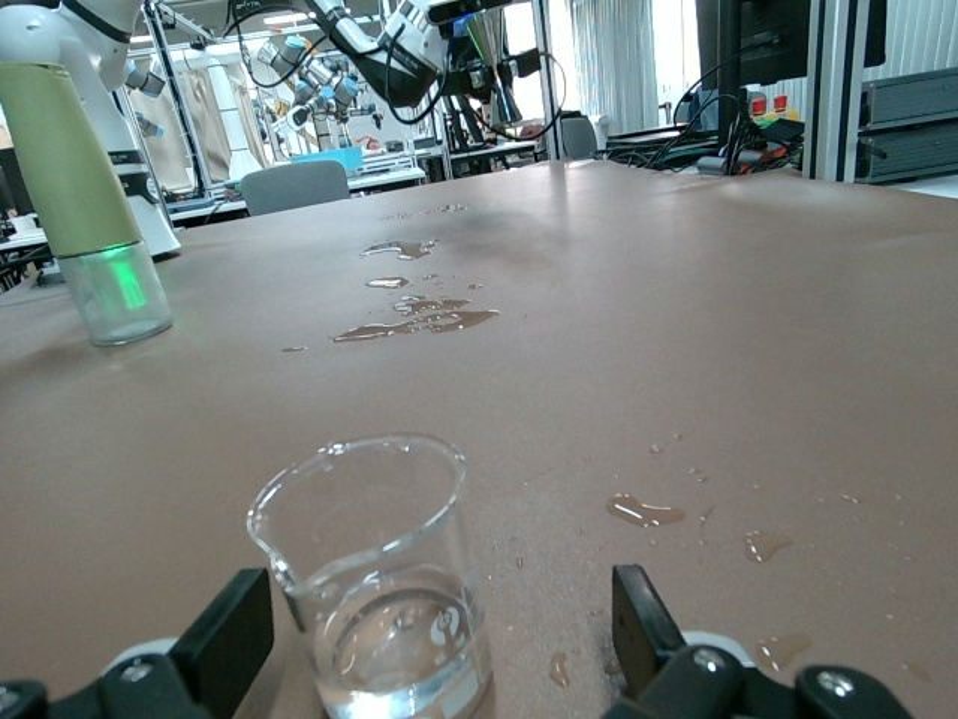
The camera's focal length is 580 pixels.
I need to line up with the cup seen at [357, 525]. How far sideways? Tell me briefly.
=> From here, 0.9 inches left.
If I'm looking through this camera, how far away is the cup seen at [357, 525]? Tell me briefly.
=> Around 6.0 inches.
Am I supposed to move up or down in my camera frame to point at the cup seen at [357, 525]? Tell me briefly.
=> Up, in the camera frame.
